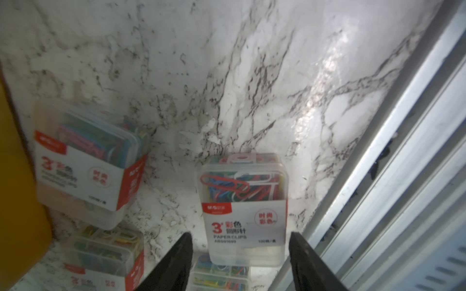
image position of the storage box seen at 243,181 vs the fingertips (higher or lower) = higher
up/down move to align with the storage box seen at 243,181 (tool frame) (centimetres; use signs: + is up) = 3
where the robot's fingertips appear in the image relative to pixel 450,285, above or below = above
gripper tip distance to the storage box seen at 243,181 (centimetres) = 3
